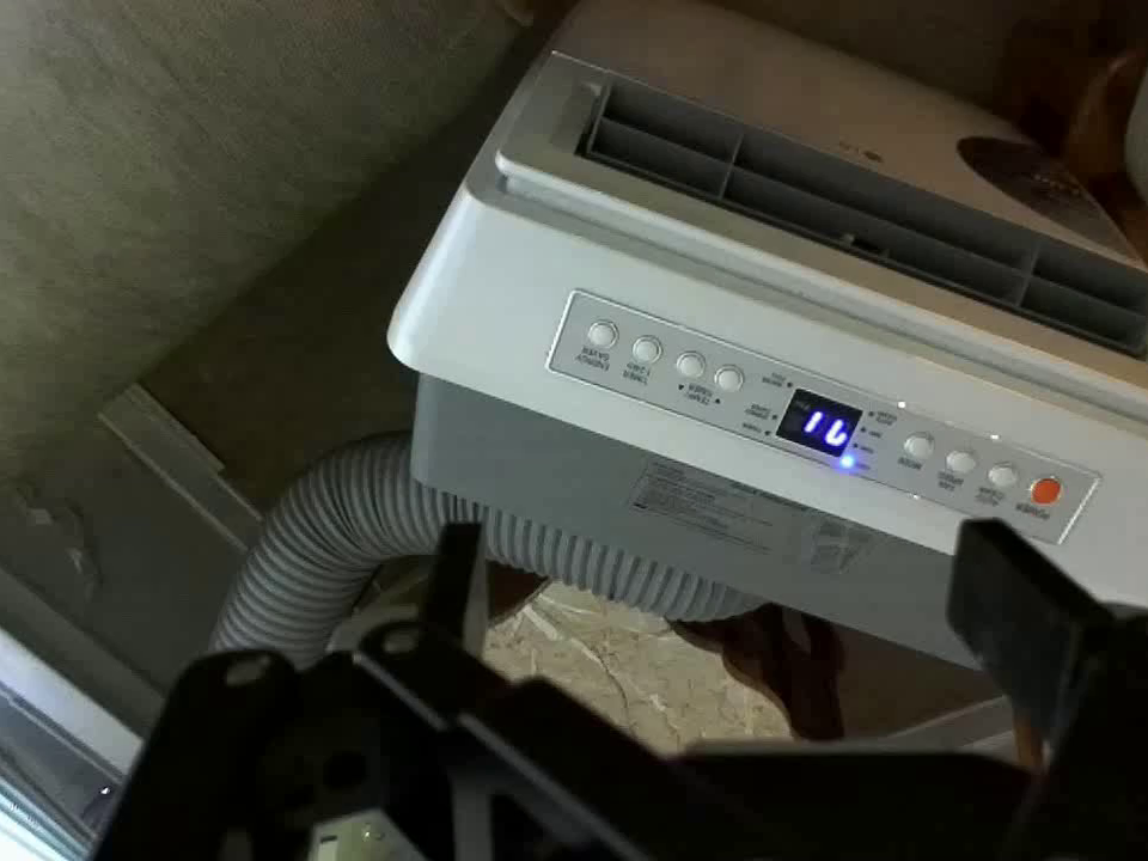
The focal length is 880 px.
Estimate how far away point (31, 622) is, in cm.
122.8
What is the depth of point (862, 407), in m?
0.482
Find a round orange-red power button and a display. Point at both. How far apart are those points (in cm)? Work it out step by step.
Round orange-red power button: pixel (1049, 488), depth: about 49.2 cm
Display: pixel (820, 422), depth: about 48.7 cm
Gap across the image: about 13.5 cm
Depth gap = 49.2 - 48.7 = 0.5 cm
Distance = sqrt(gap across the image^2 + depth gap^2) = sqrt(13.5^2 + 0.5^2) = 13.5 cm
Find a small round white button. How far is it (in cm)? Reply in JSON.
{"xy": [645, 348], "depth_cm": 47.7}
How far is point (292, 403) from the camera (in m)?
1.512
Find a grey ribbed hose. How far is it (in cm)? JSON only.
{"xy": [358, 516], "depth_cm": 85.2}
